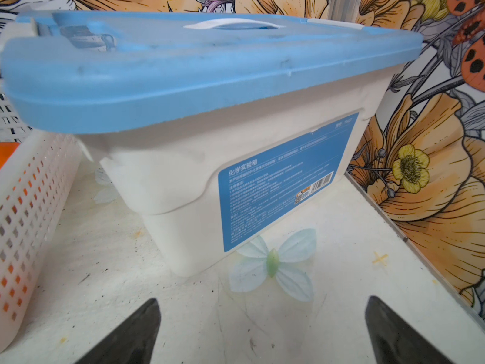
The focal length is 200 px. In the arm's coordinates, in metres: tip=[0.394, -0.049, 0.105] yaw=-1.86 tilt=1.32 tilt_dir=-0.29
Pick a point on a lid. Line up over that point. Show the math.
Lid: pixel (110, 71)
Where the gripper would land: (258, 361)
Error right in the picture ≈ -0.055 m
Error up in the picture ≈ 0.038 m
Picture right, in the arm's axes = (cos(yaw), sin(yaw)) = (cos(-1.86), sin(-1.86)) = (-0.285, -0.958)
Picture up, in the arm's axes = (-sin(yaw), cos(yaw)) = (0.958, -0.285)
Move = error right × picture right + error up × picture up = -0.055 × (-0.285, -0.958) + 0.038 × (0.958, -0.285) = (0.052, 0.042) m
Goal = tip + move = (0.394, -0.049) + (0.052, 0.042) = (0.446, -0.007) m
Distance to move = √(0.052² + 0.042²) = 0.067 m
Already lined up (within 0.02 m)? 0.067 ≥ 0.02, so no
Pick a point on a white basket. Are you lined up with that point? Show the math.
White basket: pixel (21, 201)
Where the gripper would land: (258, 361)
Error right in the picture ≈ -0.202 m
Error up in the picture ≈ 0.082 m
Picture right, in the arm's axes = (cos(yaw), sin(yaw)) = (cos(-1.86), sin(-1.86)) = (-0.285, -0.958)
Picture up, in the arm's axes = (-sin(yaw), cos(yaw)) = (0.958, -0.285)
Move = error right × picture right + error up × picture up = -0.202 × (-0.285, -0.958) + 0.082 × (0.958, -0.285) = (0.136, 0.170) m
Goal = tip + move = (0.394, -0.049) + (0.136, 0.170) = (0.530, 0.121) m
Distance to move = √(0.136² + 0.170²) = 0.218 m
Lined up (within 0.02 m)? 0.218 ≥ 0.02, so no
